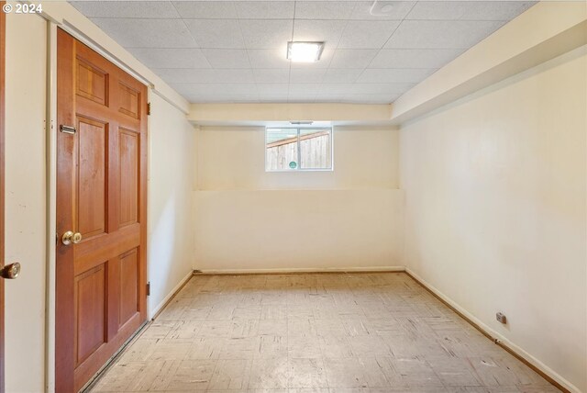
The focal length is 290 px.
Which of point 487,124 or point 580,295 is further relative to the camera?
point 487,124

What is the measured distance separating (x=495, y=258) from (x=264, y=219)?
9.25ft

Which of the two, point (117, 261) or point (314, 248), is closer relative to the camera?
point (117, 261)

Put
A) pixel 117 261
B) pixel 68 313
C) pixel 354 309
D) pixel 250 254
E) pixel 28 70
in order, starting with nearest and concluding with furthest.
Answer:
pixel 28 70
pixel 68 313
pixel 117 261
pixel 354 309
pixel 250 254

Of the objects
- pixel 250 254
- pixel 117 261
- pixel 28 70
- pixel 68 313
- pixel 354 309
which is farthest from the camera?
pixel 250 254

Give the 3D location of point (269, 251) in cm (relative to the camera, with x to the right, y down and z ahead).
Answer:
(-36, 81, 427)

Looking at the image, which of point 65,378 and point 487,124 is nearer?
point 65,378

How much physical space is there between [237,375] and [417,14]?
269 cm

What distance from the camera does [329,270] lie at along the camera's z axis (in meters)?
4.29

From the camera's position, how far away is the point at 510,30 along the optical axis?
6.29 feet

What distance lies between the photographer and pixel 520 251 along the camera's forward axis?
2.20m

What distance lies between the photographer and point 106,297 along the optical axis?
2.09m

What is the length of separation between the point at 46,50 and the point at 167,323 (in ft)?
7.68

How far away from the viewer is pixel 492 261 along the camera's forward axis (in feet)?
8.18

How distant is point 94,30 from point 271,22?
3.86 ft

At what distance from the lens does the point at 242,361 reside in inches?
85.1

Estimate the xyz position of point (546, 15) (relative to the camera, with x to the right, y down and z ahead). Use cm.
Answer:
(148, -106, 167)

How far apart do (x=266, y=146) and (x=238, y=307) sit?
239 cm

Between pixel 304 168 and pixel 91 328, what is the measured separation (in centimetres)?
331

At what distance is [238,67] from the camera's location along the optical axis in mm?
2664

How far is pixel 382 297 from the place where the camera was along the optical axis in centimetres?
338

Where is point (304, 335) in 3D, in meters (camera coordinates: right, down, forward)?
(0.10, 1.22, 2.52)

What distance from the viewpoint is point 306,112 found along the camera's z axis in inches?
155
